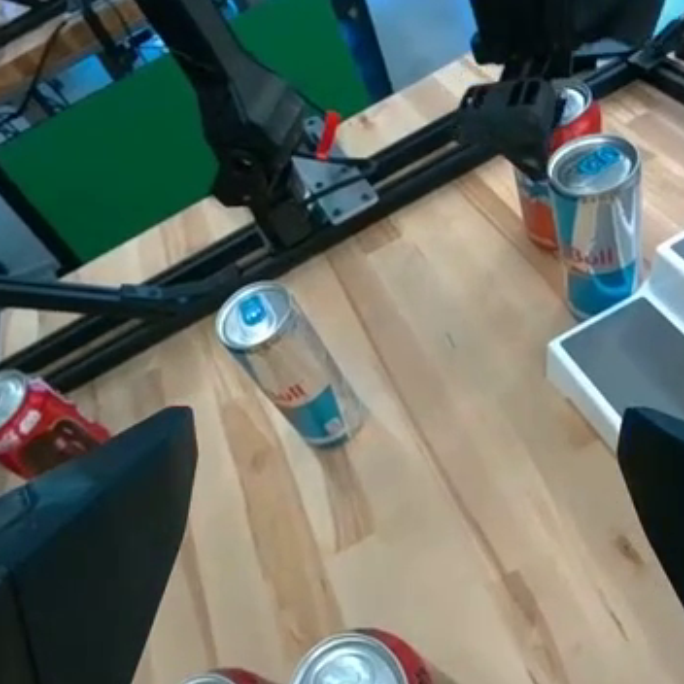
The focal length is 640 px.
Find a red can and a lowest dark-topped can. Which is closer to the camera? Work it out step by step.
Red can: at (24, 424), depth ≈ 43.8 cm
Lowest dark-topped can: at (360, 657), depth ≈ 26.3 cm
Compare the depths: 26.3 < 43.8
Answer: lowest dark-topped can
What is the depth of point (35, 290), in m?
0.540
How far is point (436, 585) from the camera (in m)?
0.390
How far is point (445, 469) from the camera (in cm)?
43.4
